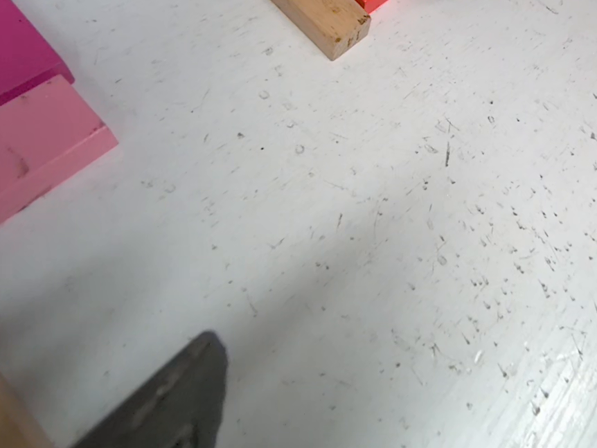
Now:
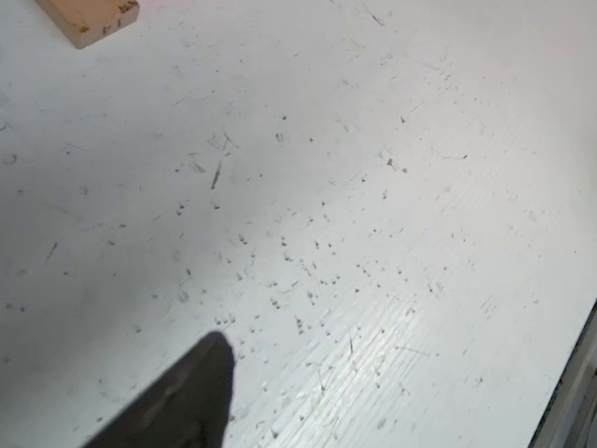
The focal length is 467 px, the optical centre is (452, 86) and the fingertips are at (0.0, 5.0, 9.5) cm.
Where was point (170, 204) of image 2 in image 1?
[416, 180]
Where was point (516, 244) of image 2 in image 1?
out of view
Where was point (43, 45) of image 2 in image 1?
[307, 61]
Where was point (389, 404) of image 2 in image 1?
out of view
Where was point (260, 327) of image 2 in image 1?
[511, 289]
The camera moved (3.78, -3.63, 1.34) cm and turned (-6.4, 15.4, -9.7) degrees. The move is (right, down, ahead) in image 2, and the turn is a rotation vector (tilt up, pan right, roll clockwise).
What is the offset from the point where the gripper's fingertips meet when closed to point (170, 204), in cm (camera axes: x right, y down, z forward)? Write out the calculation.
Match in image 1: (416, 180)
Lens distortion: small
With the camera's turn undone = (416, 180) rotated by (6.4, -15.4, 9.7) degrees = (274, 112)
Shift in x = 274 - 170 = 104 px
Pixels from centre = 274 - 452 = -178 px
Depth = (focal length × move right - pixels from centre × move ahead) / shift = (467 × 3.78 - (-178) × 1.34) / 104 = (1765.26 - (-238.52)) / 104 = 2003.78 / 104 = 19.3 cm
Right of the camera ≈ -11.7 cm
Down from the camera ≈ 4.6 cm
From the fingertips = (right, down, depth) - fingertips = (-11.7, 4.6, 19.3) - (0.0, 5.0, 9.5) = (-11.7, -0.4, 9.8) cm
Between the fingers? no
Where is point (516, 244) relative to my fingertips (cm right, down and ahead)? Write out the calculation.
Match in image 1: out of view, so can't triangulate
Depth by eye ≈ 29.2 cm
Right of the camera ≈ 4.0 cm
Down from the camera ≈ 9.3 cm
From the fingertips = (right, down, depth) - fingertips = (4.0, 9.3, 29.2) - (0.0, 5.0, 9.5) = (4.0, 4.3, 19.7) cm
Between the fingers? no
